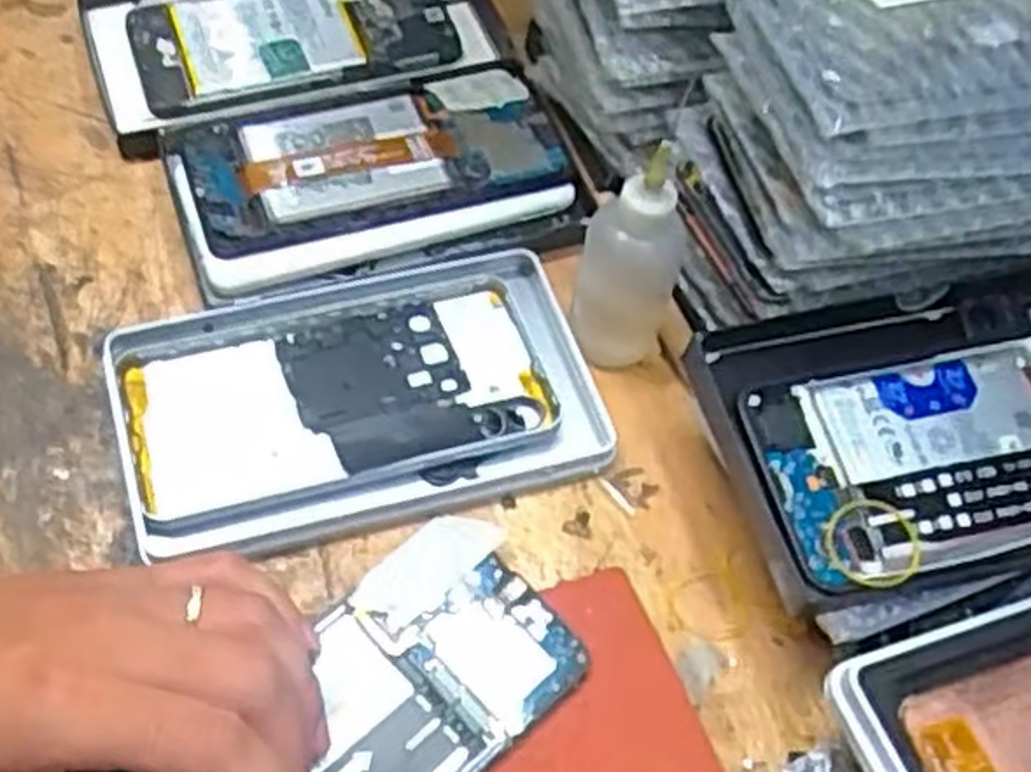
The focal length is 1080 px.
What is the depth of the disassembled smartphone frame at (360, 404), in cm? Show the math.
Edges: (119, 463), (584, 359)
True span parallel to the image plane ≈ 18.6 cm
Span in pixels = √((584 − 119)² + (463 − 359)²) = 476 px
Depth = focal length × true span / span in pixels = 1080 × 18.6 / 476 = 42.2 cm
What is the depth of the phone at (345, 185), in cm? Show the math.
Edges: (179, 222), (557, 129)
True span parallel to the image plane ≈ 17.2 cm
Span in pixels = √((557 − 179)² + (222 − 129)²) = 389 px
Depth = focal length × true span / span in pixels = 1080 × 17.2 / 389 = 47.8 cm
